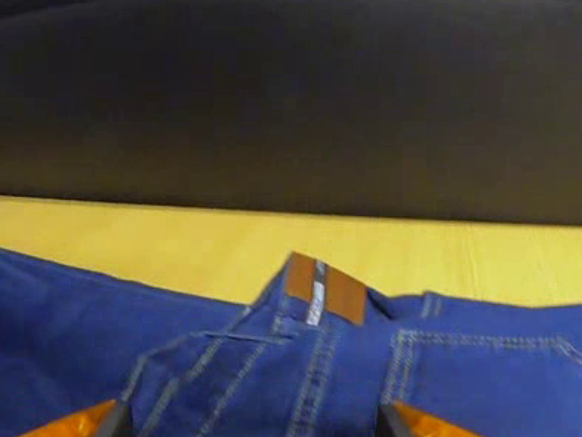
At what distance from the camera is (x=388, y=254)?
0.43 metres

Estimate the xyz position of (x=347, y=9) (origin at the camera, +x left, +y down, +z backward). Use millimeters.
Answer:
(-50, -192, -351)

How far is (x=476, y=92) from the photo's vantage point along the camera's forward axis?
379 millimetres

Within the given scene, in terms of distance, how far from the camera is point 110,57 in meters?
0.42

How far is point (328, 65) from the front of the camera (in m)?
0.39

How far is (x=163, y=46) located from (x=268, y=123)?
0.13 meters

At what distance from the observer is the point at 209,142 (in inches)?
18.69

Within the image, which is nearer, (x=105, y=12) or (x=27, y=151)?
(x=105, y=12)

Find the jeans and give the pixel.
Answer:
(267, 382)

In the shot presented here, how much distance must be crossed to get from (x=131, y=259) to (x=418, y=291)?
0.874 feet

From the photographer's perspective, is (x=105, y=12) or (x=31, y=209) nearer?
(x=105, y=12)

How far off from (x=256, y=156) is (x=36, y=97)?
0.877 ft

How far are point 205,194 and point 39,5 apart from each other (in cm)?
29.9

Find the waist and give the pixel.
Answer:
(326, 286)

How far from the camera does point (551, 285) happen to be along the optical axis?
0.37 m

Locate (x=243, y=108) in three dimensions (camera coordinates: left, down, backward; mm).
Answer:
(44, -118, -438)

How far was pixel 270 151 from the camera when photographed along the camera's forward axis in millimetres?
468

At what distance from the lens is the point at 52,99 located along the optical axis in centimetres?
46.8

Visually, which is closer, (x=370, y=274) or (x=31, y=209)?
(x=370, y=274)
